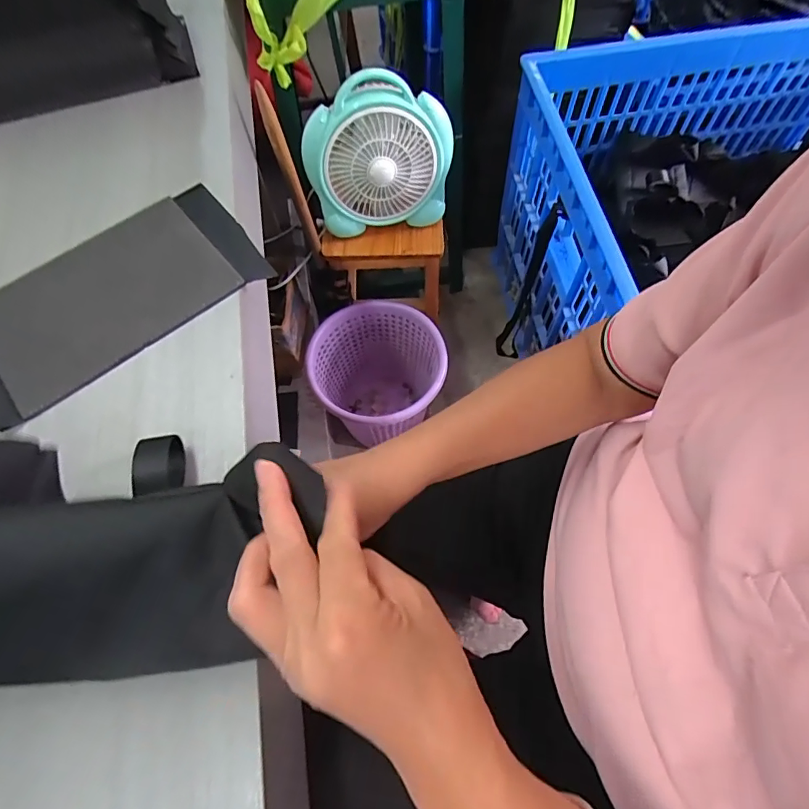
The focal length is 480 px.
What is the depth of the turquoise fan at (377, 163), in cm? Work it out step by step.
Edge pixels: (360, 70), (360, 234)
Physical span ≈ 27.5 cm
Span in the image = 234 − 70 = 164 px
Distance from the camera = focal length × physical span ÷ span in the image = 480 × 27.5 ÷ 164 = 80.5 cm
